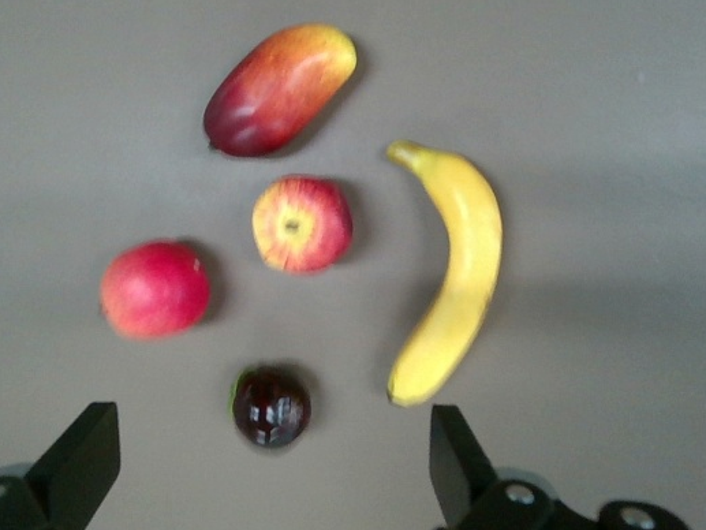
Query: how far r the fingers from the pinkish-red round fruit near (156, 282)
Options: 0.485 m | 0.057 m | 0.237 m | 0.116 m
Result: 0.237 m
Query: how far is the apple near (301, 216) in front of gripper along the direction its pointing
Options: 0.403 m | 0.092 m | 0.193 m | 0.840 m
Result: 0.193 m
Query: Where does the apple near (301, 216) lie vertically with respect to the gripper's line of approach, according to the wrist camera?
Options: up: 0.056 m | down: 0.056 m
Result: up: 0.056 m
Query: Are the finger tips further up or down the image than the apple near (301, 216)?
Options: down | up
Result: down
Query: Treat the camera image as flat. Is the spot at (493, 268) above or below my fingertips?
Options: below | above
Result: above
